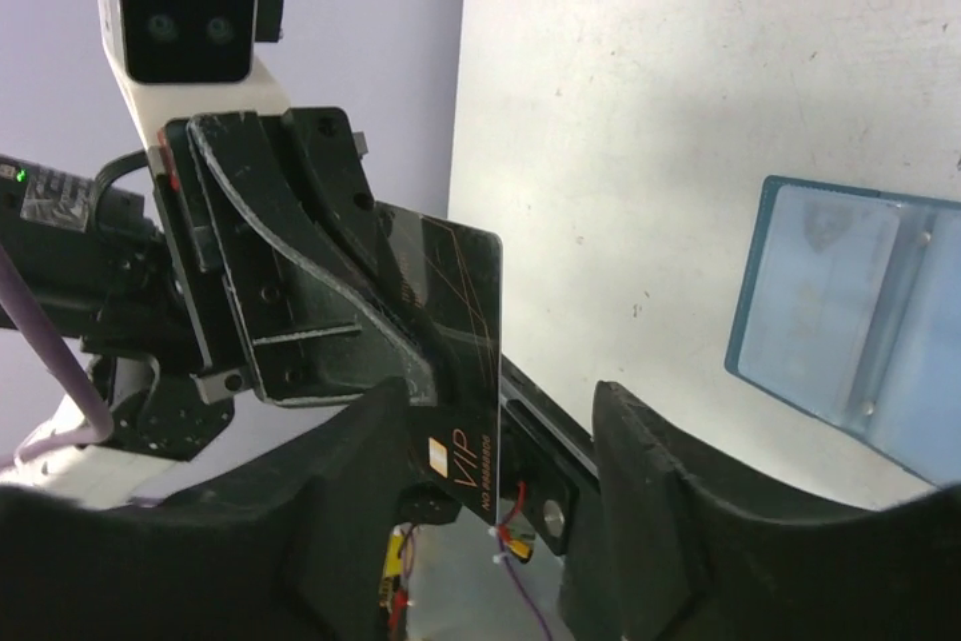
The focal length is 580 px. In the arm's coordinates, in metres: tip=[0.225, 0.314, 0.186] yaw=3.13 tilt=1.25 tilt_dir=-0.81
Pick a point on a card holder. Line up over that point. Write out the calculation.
Card holder: pixel (905, 334)
Spot straight below the gripper: (895, 343)
Error right in the picture ≈ 0.004 m
Error up in the picture ≈ 0.004 m
Picture right, in the arm's axes = (cos(yaw), sin(yaw)) = (cos(3.13), sin(3.13)) = (-1.000, 0.012)
Picture up, in the arm's axes = (-sin(yaw), cos(yaw)) = (-0.012, -1.000)
Move = error right × picture right + error up × picture up = 0.004 × (-1.000, 0.012) + 0.004 × (-0.012, -1.000) = (-0.004, -0.004) m
New position = tip + move = (0.225, 0.314) + (-0.004, -0.004) = (0.221, 0.310) m
Distance to move = √((-0.004)² + (-0.004)²) = 0.006 m
Lined up before moving (within 0.02 m)? 0.006 < 0.02, so yes
